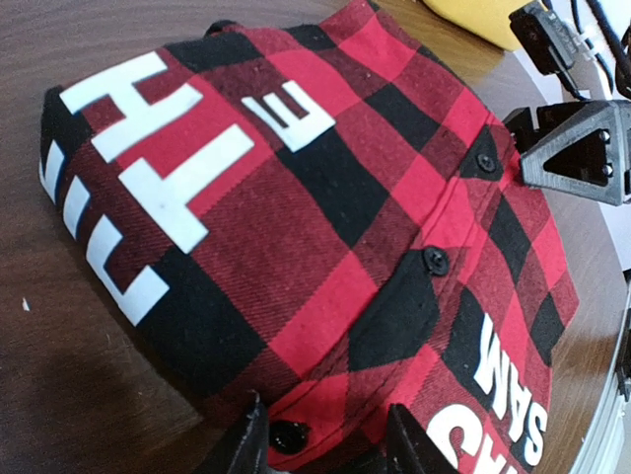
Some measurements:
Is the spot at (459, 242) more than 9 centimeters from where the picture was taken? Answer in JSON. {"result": true}
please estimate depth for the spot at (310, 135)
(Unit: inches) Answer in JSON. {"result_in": 4.5}
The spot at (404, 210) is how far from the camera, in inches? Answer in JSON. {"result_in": 4.9}
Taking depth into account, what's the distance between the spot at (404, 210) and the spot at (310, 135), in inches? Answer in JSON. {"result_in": 1.8}
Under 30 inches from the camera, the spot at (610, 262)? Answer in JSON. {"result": true}
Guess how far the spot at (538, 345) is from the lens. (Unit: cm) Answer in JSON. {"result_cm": 17.0}
